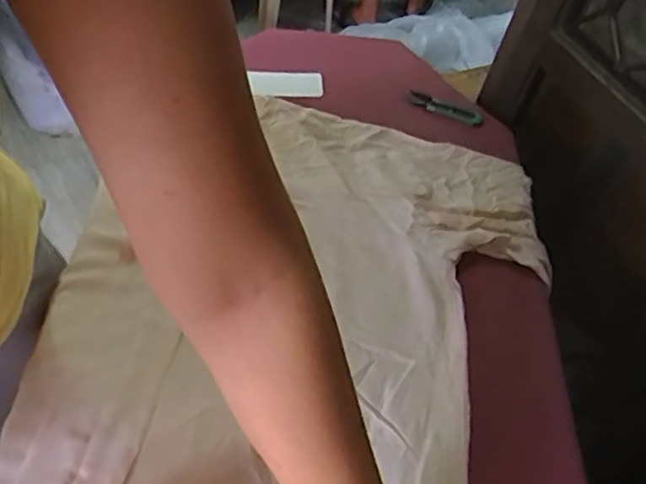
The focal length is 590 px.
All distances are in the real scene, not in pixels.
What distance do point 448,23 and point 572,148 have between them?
942 millimetres

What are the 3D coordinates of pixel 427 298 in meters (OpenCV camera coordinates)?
(0.099, 0.053, 0.550)

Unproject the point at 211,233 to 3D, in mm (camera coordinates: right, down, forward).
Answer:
(-54, -4, 285)

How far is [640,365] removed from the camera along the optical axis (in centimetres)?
78.1

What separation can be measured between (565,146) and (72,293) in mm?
562

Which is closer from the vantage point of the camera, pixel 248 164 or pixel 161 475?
pixel 248 164

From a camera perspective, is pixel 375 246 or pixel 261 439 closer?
pixel 261 439

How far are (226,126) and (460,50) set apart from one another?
53.62 inches

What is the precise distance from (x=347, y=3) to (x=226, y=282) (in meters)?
1.957

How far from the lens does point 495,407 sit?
0.496 meters

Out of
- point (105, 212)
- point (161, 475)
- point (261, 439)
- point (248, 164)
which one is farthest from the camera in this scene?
point (105, 212)

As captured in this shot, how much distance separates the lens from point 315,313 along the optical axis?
328 mm

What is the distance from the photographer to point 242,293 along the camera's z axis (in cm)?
30.8

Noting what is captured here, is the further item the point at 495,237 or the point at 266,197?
the point at 495,237

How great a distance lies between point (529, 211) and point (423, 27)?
1.081 meters

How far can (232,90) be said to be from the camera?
0.261m

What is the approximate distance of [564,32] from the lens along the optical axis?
619 mm

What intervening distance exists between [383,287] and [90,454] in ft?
0.932

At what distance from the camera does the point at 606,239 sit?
0.740m

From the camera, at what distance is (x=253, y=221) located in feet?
0.969

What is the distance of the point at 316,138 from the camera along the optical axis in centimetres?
67.3

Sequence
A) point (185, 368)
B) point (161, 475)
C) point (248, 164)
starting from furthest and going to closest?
point (185, 368) → point (161, 475) → point (248, 164)

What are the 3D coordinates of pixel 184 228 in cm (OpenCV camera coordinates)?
(-6.6, -0.6, 27.9)
